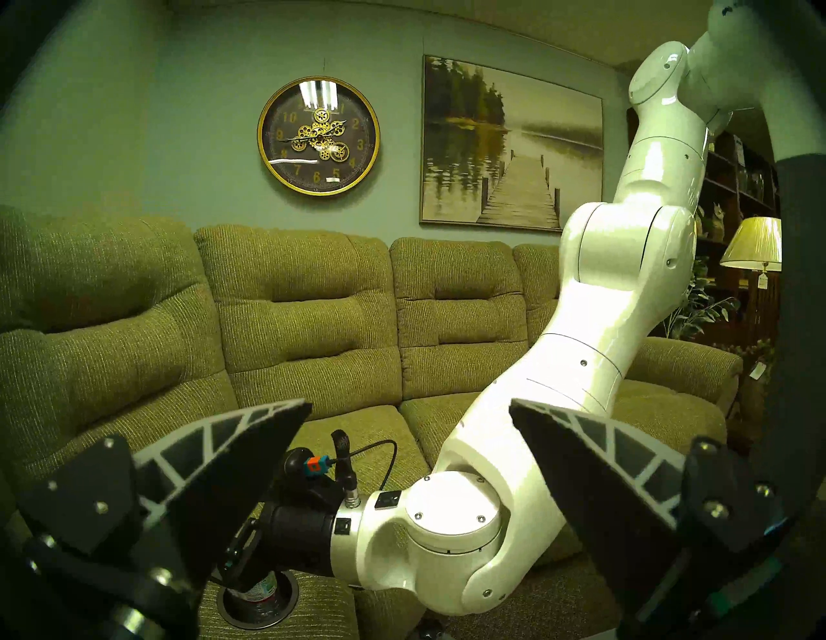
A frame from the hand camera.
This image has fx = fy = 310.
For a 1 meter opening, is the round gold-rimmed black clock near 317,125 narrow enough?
yes
